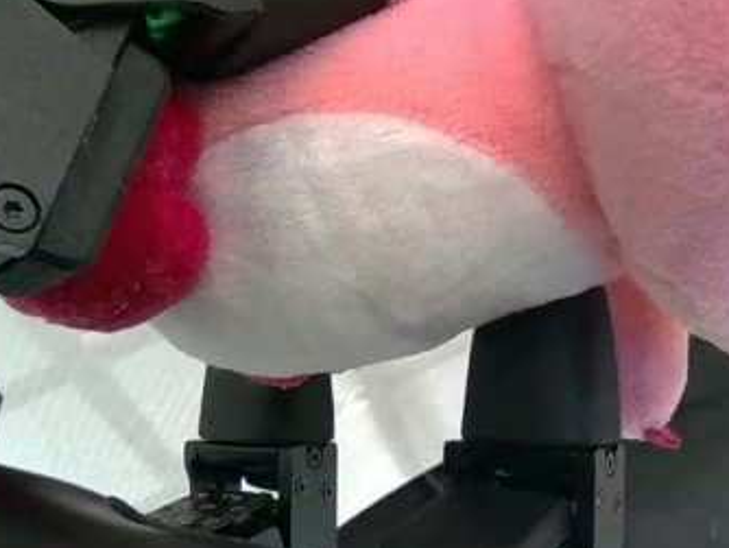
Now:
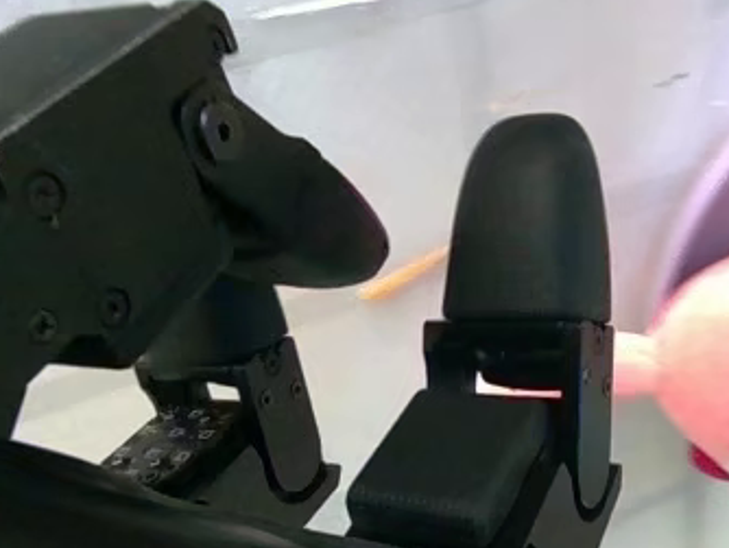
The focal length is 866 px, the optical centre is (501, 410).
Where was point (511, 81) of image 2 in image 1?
out of view
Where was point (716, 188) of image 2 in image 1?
out of view
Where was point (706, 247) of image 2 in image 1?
out of view
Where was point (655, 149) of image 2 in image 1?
out of view
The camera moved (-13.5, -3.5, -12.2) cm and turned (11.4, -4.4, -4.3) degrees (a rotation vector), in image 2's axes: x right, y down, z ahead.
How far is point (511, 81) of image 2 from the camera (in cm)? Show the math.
Same point in image 1: out of view, so can't triangulate
Depth by eye ≈ 26.4 cm
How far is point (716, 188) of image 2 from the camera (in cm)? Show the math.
Same point in image 1: out of view, so can't triangulate
Depth by eye ≈ 31.5 cm
